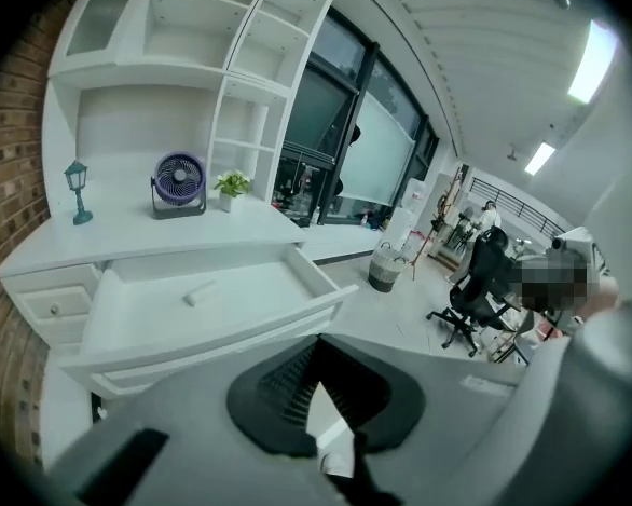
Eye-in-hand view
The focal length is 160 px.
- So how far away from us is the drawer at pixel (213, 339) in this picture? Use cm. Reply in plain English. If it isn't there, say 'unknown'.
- That's 19 centimeters.
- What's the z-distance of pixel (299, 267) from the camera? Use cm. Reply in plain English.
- I'd say 55 centimeters.
